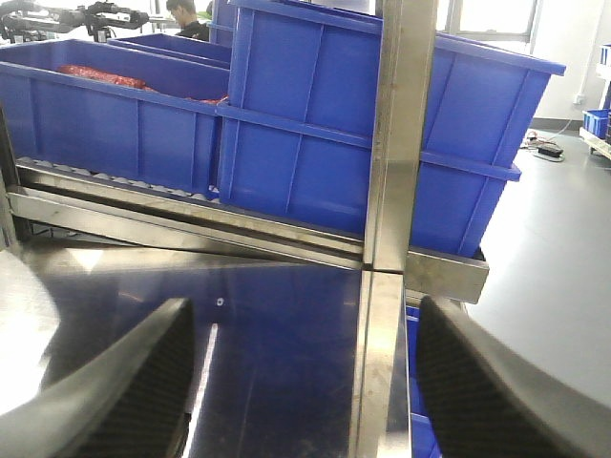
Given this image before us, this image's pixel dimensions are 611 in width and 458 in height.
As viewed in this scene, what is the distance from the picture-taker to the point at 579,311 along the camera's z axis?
2062mm

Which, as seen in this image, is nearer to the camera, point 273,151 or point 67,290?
point 67,290

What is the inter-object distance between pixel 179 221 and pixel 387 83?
38.2cm

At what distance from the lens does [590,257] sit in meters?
2.697

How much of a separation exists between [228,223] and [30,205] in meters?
0.322

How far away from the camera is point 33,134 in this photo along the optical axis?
2.869 ft

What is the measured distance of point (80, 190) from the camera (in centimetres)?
80.1

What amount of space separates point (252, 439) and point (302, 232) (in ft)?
1.222

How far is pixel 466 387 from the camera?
0.298 feet

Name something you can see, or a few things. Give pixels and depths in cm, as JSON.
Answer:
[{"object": "blue bins", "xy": [315, 142], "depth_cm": 71.1}]

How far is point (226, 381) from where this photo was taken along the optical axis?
0.485m

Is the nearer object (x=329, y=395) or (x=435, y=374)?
(x=435, y=374)

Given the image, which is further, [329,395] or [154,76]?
[154,76]

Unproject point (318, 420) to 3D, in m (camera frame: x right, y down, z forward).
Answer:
(0.011, 0.196, 0.451)

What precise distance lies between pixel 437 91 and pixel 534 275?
193.9cm

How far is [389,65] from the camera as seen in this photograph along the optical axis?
0.604m

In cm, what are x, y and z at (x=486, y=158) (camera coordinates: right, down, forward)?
(27.8, -8.6, 73.7)

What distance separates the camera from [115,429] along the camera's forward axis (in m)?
0.072
